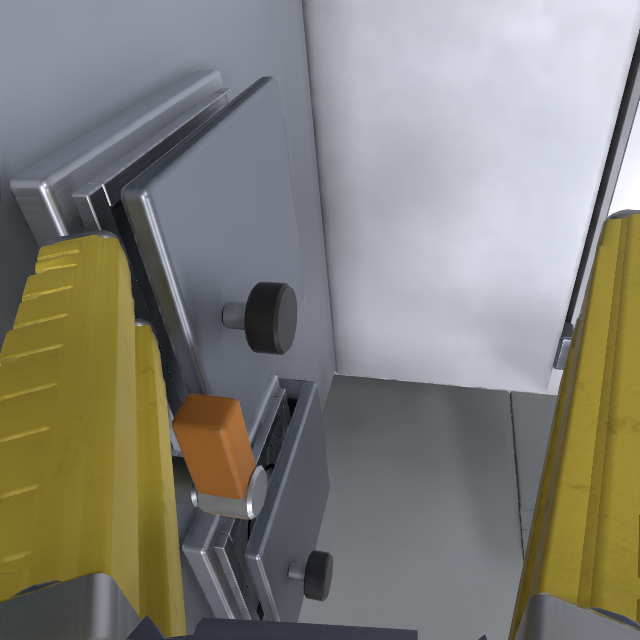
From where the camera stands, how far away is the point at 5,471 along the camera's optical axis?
75 millimetres

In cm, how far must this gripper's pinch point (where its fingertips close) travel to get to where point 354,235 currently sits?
36.4

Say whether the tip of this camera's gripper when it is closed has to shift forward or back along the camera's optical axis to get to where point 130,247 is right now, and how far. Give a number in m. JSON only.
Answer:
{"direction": "forward", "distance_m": 0.028}

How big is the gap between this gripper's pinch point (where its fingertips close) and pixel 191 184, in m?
0.06

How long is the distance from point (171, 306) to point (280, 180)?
105 mm

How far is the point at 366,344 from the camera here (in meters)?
0.58

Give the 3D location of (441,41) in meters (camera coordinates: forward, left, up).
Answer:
(0.384, -0.091, 0.209)

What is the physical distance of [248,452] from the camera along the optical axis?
0.555 ft

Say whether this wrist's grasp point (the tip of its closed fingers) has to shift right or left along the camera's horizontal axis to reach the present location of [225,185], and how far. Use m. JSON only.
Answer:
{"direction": "left", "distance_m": 0.043}

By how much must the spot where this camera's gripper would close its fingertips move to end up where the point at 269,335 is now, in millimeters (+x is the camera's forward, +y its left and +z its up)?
(28, 26, -14)

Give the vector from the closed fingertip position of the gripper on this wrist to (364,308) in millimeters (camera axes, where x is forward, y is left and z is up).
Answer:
(407, -39, 3)

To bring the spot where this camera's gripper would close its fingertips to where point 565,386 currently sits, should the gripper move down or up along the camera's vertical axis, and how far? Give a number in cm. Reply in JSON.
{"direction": "down", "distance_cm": 2.5}

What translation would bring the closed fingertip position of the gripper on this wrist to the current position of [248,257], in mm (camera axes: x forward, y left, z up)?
(61, 38, 16)

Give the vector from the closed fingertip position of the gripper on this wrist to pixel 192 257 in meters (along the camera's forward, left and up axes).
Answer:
(0.015, 0.049, 0.010)

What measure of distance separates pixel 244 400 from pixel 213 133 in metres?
0.10

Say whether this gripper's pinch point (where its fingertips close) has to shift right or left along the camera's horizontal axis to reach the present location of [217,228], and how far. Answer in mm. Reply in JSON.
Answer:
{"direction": "left", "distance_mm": 45}

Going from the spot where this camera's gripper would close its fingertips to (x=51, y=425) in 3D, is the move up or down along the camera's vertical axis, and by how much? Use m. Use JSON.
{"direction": "down", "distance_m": 0.026}

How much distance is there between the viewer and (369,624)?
531 mm

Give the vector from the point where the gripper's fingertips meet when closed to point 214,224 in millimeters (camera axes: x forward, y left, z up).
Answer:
(29, 45, 23)

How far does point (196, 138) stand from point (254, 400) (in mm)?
112
